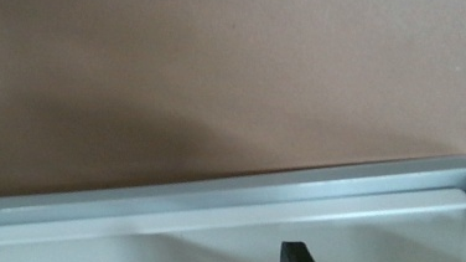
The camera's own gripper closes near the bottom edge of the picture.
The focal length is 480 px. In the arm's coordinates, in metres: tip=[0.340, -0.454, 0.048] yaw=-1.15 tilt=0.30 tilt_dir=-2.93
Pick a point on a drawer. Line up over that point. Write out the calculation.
Drawer: at (181, 199)
Spot straight below the gripper: (142, 255)
Gap right in the picture ≈ 0.011 m
Gap up in the picture ≈ -0.002 m
Picture right, in the arm's axes = (cos(yaw), sin(yaw)) = (cos(-1.15), sin(-1.15)) = (0.408, -0.913)
Picture up, in the arm's axes = (-sin(yaw), cos(yaw)) = (0.913, 0.408)
Move = gap right * picture right + gap up * picture up = 0.011 * (0.408, -0.913) + (-0.002) * (0.913, 0.408) = (0.003, -0.011) m
New position = tip + move = (0.340, -0.454) + (0.003, -0.011) = (0.343, -0.465) m
Distance to move = sqrt(0.003^2 + (-0.011)^2) = 0.011 m
Lined up to begin with (within 0.02 m)? 0.011 < 0.02, so yes
